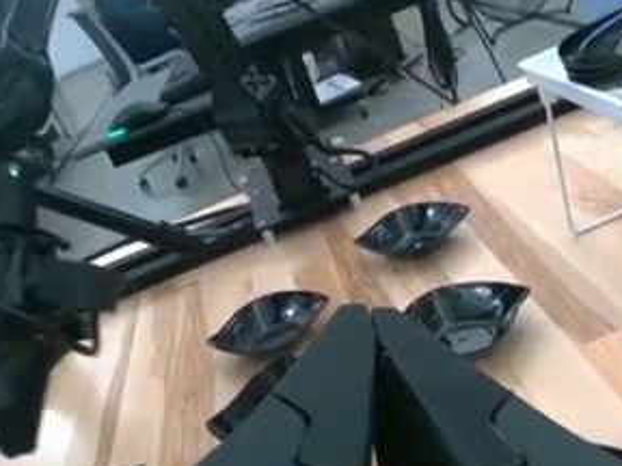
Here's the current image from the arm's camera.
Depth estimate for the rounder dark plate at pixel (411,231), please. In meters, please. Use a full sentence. In this image, the depth of the rounder dark plate at pixel (411,231) is roughly 0.666 m.
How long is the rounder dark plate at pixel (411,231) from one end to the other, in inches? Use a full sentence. Measured along its longest side, the rounder dark plate at pixel (411,231) is about 4.0 in.
